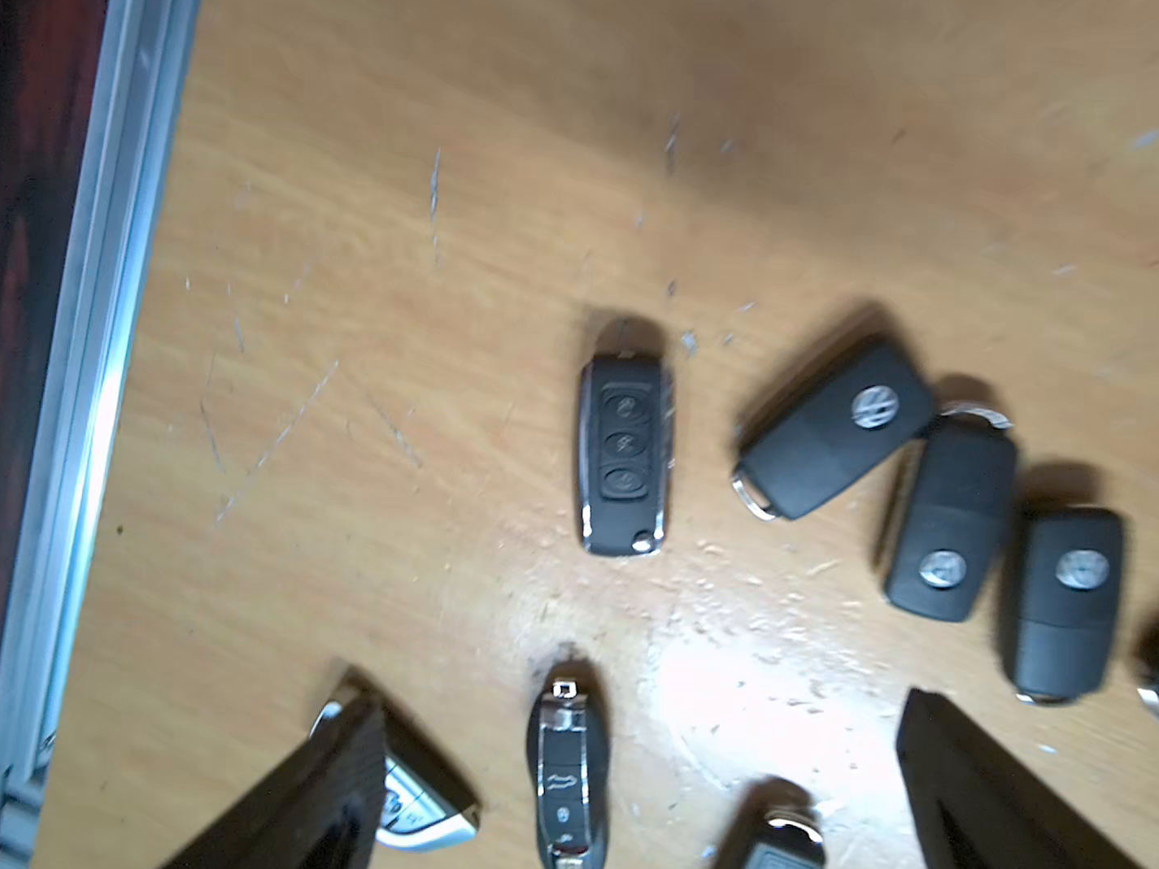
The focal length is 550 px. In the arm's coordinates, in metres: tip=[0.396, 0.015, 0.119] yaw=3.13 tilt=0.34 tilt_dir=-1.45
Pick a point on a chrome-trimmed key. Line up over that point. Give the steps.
Chrome-trimmed key: pixel (568, 779)
Going straight down, the gripper lands at: (647, 528)
Gap right in the image ≈ -0.030 m
Gap up in the image ≈ -0.090 m
Image right, in the arm's axes = (cos(yaw), sin(yaw)) = (cos(3.13), sin(3.13)) = (-1.000, 0.012)
Image up, in the arm's axes = (-sin(yaw), cos(yaw)) = (-0.012, -1.000)
Move = gap right × image right + gap up × image up = -0.030 × (-1.000, 0.012) + (-0.090) × (-0.012, -1.000) = (0.031, 0.090) m
Goal = tip + move = (0.396, 0.015) + (0.031, 0.090) = (0.427, 0.105) m
Distance to move = √(0.031² + 0.090²) = 0.095 m
Lined up before moving (within 0.02 m)? 0.095 ≥ 0.02, so no
